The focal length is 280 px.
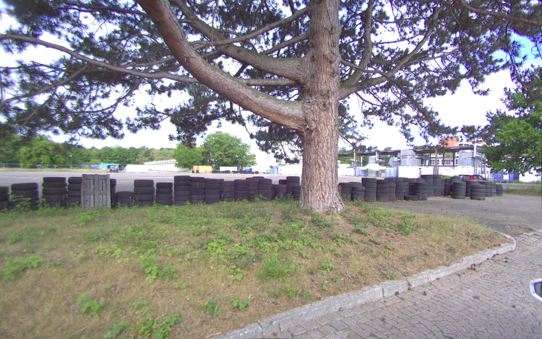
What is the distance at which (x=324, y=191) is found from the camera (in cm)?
670

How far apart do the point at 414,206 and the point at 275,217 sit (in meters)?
7.64

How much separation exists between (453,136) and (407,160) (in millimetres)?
60836

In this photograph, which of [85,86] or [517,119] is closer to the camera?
[85,86]

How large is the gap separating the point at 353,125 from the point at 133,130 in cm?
770

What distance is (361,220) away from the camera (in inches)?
237

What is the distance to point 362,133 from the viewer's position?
1021 cm

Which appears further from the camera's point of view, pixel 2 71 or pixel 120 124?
pixel 120 124

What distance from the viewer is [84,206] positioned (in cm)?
850

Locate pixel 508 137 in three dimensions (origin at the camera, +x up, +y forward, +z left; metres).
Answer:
(2.47, 20.99, -17.75)

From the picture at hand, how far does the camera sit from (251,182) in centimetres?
1249

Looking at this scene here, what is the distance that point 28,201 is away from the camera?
21.8 ft

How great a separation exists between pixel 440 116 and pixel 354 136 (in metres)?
3.86

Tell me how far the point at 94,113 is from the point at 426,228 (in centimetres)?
937

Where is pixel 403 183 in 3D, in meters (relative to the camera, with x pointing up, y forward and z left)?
(-0.63, 15.35, -7.20)

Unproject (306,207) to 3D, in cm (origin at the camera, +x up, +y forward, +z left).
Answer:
(-85, 681, -82)

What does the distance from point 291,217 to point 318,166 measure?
4.53 feet

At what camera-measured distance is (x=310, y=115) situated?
663 centimetres

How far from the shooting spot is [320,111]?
657 cm

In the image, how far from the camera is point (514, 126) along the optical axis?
2072 cm

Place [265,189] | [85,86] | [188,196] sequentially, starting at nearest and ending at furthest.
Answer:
[85,86] → [188,196] → [265,189]

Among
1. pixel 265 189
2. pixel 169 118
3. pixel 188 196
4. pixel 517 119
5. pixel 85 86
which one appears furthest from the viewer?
pixel 517 119

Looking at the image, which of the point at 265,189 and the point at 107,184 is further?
the point at 265,189
